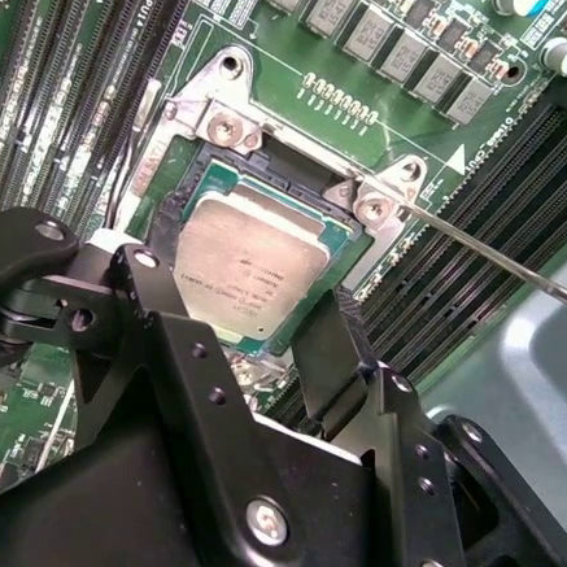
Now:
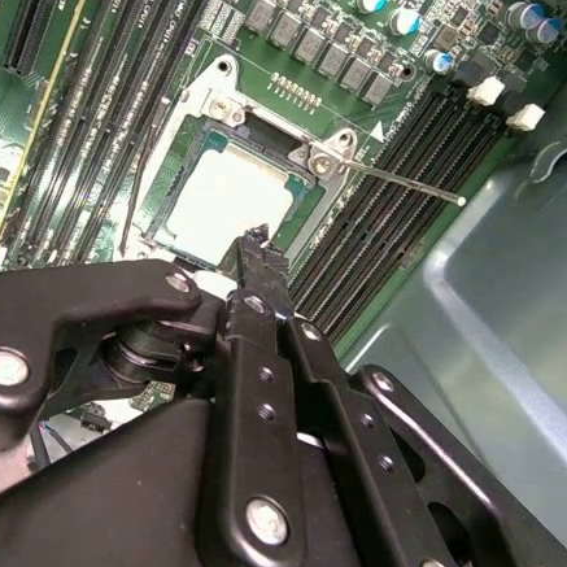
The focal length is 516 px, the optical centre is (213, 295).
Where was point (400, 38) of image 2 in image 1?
[509, 20]
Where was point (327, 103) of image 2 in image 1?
[386, 118]
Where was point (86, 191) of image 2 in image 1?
hidden
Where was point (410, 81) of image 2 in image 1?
[516, 86]
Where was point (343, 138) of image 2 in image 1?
[405, 169]
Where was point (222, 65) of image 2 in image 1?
[228, 62]
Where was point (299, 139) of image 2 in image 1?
[341, 174]
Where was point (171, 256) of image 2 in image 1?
hidden
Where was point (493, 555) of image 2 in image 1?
on the gripper
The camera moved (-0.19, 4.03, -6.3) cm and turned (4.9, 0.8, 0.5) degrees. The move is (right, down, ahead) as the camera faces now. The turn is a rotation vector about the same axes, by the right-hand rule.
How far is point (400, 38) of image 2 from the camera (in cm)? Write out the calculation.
In image 1: (509, 20)
Lens distortion: small
With the camera's turn undone = (509, 20) rotated by (-4.9, -0.8, -0.5) degrees = (486, 74)
Disparity in x = 486 - 400 = 86 px
Pixels from centre = 486 - 213 = 273 px
Depth = (focal length * move right - pixels from centre * move ahead) / disparity = (516 * (-0.19) - 273 * (-6.3)) / 86 = (-98.04 - (-1719.9)) / 86 = 1621.86 / 86 = 18.9 cm
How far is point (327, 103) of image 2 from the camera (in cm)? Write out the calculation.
In image 1: (386, 118)
Lens distortion: small
With the camera's turn undone = (386, 118) rotated by (-4.9, -0.8, -0.5) degrees = (372, 165)
Disparity in y = 165 - 103 = 62 px
Pixels from centre = 165 - 295 = -130 px
Depth = (focal length * move down - pixels from centre * move ahead) / disparity = (516 * 4.03 - (-130) * (-6.3)) / 62 = (2079.48 - 819) / 62 = 1260.48 / 62 = 20.3 cm
